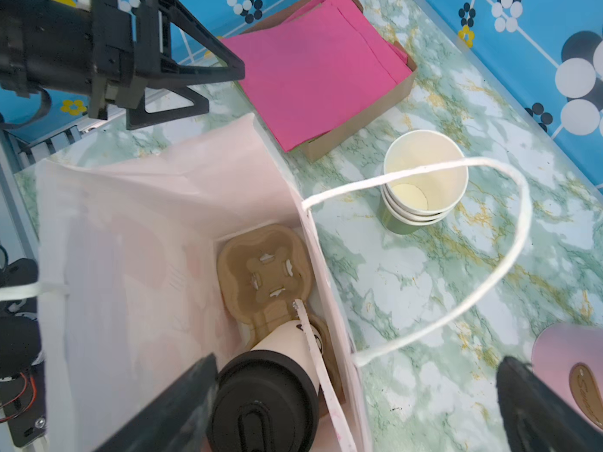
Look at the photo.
(1) What's the camera's distance to the spot at (171, 207)? Tell me briefly.
Solution: 24.8 centimetres from the camera.
(2) Looking at this photo, what's the depth of the spot at (331, 24)? Tell me briefly.
Solution: Around 44.5 centimetres.
(3) Let me know the depth of the spot at (267, 228). Tell me briefly.
Solution: 37.8 centimetres.
(4) distance camera the spot at (432, 303)
Answer in a sentence.
Solution: I'd estimate 37.7 centimetres.
